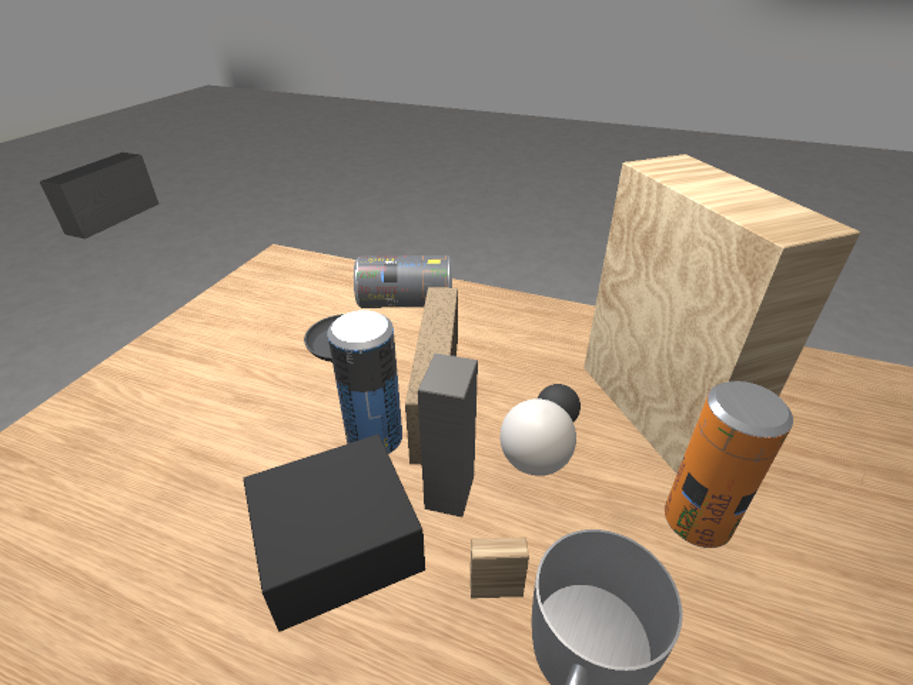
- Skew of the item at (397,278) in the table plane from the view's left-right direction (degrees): 2
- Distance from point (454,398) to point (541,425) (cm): 10.9
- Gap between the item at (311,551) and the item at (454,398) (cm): 1.9
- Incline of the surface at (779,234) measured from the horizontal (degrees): 1
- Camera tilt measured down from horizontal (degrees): 37
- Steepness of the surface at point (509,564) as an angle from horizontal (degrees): 89
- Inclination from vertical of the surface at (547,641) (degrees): 1
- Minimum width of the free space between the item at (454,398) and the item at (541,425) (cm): 2.6
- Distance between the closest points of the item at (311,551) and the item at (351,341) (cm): 1.8
